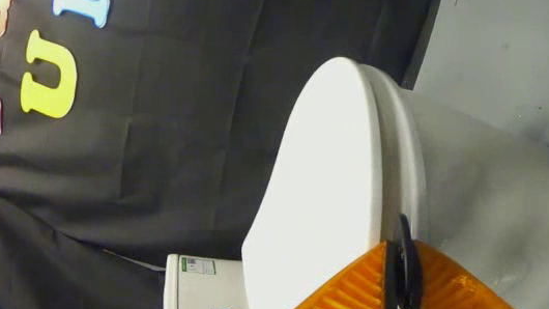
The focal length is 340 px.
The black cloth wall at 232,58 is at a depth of 40.6 in.
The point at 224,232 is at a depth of 50.5 in.
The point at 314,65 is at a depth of 41.0 in.
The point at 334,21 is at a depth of 38.5 in.
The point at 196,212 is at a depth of 49.1 in.
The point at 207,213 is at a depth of 49.3 in.
